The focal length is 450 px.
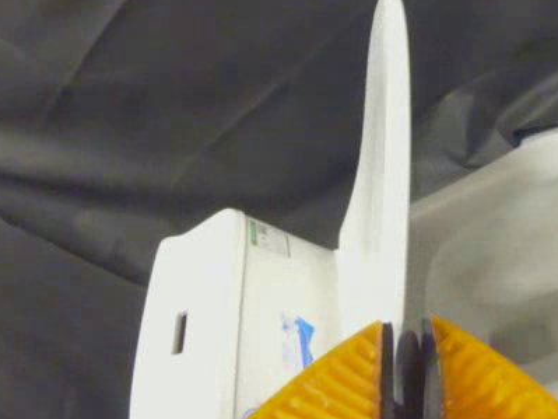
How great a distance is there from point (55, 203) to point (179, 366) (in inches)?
39.53

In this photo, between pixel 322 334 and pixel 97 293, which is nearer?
pixel 322 334

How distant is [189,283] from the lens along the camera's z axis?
21.84 inches

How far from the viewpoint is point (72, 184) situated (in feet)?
3.899

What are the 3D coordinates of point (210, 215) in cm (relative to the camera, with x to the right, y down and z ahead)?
(-20.3, 2.3, 131.9)

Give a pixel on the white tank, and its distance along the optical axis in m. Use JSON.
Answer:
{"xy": [207, 321], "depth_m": 0.485}

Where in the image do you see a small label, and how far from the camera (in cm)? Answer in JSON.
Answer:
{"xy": [267, 240], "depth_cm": 58.8}

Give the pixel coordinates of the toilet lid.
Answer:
(381, 168)

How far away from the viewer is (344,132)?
103.7 centimetres

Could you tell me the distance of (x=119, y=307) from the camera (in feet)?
4.634

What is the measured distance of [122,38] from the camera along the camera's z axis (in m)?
0.836

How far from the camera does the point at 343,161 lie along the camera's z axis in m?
1.121

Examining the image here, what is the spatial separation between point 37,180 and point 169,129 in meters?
0.488

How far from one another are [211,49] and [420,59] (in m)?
0.439

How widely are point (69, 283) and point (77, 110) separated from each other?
65.4cm

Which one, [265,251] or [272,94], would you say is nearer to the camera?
[265,251]

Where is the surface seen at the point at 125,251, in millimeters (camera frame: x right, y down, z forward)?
(-514, 169, 1420)

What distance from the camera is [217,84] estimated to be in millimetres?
933

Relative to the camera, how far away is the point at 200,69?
90.3 centimetres
